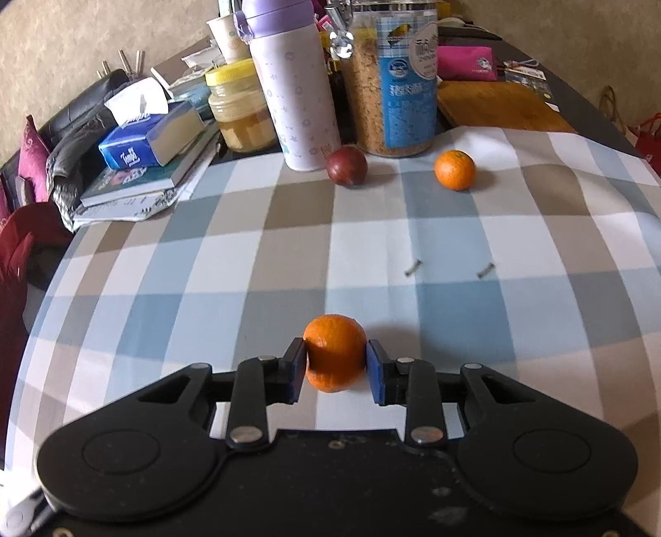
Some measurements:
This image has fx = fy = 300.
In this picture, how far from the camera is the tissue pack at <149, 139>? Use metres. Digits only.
0.313
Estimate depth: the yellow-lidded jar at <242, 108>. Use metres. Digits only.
0.301
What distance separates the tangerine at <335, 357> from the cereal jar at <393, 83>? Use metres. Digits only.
0.226
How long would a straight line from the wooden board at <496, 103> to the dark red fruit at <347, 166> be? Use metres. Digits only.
0.242
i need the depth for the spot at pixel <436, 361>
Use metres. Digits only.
0.178
